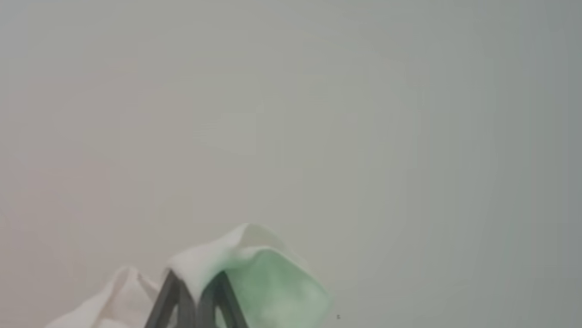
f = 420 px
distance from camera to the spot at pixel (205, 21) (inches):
13.8
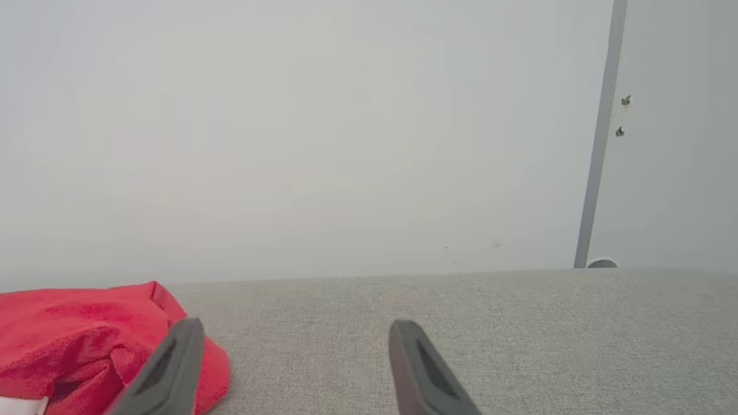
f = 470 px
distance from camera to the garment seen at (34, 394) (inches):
8.4
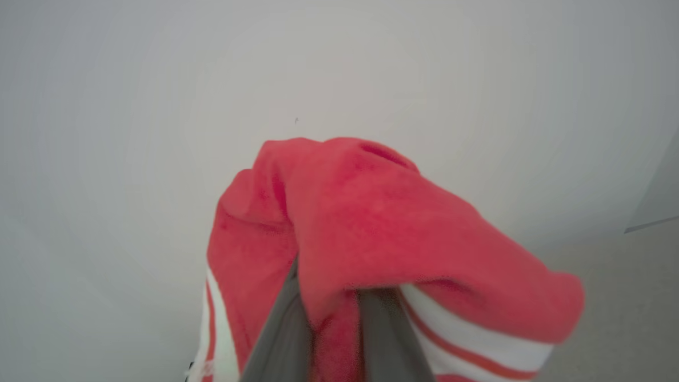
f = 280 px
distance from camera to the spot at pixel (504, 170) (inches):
21.0
